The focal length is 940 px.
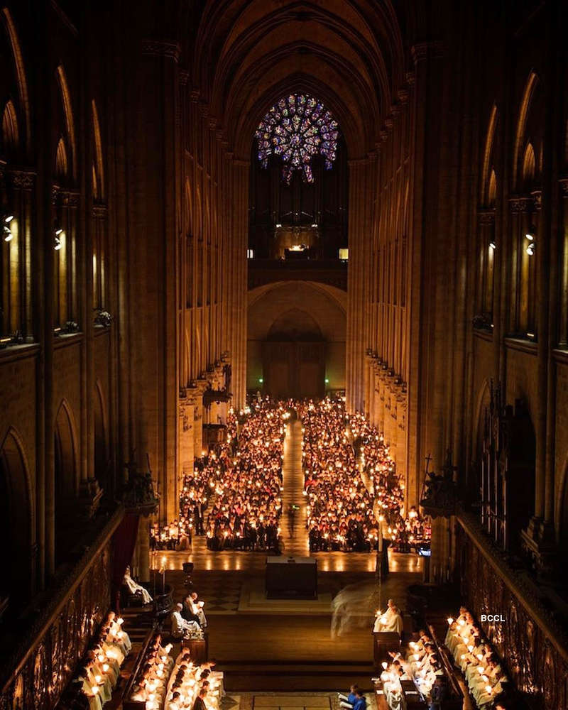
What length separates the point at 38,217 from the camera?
1623 centimetres

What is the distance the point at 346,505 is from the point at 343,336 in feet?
103

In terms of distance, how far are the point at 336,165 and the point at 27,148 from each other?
149ft

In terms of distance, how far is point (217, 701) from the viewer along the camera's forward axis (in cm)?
1731

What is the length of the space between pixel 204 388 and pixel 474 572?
20.2 meters

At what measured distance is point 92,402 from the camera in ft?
67.3

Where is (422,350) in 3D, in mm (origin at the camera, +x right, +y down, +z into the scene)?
(4719, -157, 31891)

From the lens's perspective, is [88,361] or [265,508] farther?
[265,508]

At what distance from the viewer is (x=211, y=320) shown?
45.0 meters

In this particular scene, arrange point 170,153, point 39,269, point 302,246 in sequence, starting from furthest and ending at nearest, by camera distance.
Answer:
point 302,246 → point 170,153 → point 39,269

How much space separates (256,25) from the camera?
4566 centimetres

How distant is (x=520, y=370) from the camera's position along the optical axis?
61.7 feet

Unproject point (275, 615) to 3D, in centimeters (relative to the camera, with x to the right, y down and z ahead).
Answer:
(-21, 616, 2216)

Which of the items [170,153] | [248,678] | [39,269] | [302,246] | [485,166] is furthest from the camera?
[302,246]

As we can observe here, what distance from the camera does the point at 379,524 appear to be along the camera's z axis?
24891 mm

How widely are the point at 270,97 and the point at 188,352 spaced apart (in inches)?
959

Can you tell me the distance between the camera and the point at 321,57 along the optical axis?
2053 inches

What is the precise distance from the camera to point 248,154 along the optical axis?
182ft

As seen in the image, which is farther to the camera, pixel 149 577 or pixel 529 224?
pixel 149 577

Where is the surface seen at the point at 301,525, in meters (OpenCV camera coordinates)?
(0.58, 5.67, 31.17)

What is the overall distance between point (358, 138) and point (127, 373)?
113 ft

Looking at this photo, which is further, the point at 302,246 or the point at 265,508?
the point at 302,246

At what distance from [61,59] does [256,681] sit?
13.1 metres
